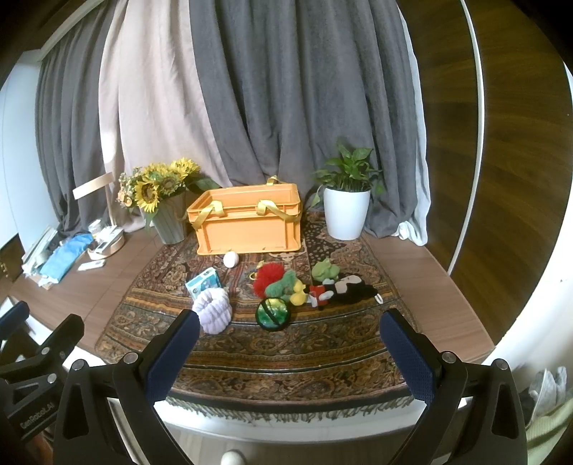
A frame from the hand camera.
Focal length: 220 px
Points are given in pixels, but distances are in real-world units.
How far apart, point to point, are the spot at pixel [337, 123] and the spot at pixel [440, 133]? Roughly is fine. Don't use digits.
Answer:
Thirty-one centimetres.
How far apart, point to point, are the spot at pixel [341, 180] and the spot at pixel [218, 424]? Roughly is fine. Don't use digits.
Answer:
Sixty-two centimetres.
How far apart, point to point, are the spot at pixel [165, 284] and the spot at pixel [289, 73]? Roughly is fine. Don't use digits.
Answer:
Sixty-seven centimetres.
